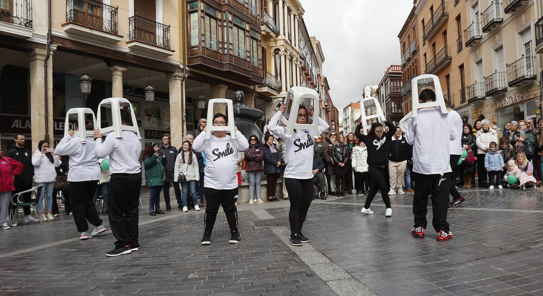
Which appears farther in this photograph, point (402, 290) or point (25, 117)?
point (25, 117)

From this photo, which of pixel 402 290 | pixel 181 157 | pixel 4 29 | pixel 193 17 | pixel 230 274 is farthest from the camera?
pixel 193 17

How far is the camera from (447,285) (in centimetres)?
349

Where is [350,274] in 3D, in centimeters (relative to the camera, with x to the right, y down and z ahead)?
(81, 129, 398)

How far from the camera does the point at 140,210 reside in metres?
11.0

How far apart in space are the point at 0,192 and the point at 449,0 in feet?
98.1

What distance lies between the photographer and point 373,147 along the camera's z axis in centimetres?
744

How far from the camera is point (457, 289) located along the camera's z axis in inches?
133

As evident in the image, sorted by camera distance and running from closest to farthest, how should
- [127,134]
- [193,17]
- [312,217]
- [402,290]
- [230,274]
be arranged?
[402,290] < [230,274] < [127,134] < [312,217] < [193,17]

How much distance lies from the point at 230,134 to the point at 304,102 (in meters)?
1.22

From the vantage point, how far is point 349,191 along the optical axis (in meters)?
13.2

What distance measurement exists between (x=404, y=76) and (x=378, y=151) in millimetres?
41417

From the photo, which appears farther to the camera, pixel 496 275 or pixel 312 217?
pixel 312 217

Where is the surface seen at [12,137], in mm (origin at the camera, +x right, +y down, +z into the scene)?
(-10126, -402, 15250)

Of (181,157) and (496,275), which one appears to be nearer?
(496,275)

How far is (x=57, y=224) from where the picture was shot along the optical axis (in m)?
8.88

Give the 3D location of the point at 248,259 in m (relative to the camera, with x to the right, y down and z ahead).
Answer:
(-0.28, 1.35, 4.74)

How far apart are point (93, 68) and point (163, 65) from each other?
9.90 ft

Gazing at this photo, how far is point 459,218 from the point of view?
695cm

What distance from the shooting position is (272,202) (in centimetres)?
1105

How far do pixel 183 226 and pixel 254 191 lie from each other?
396 cm

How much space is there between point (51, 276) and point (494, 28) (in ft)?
77.7

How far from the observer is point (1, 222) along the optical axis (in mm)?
8484
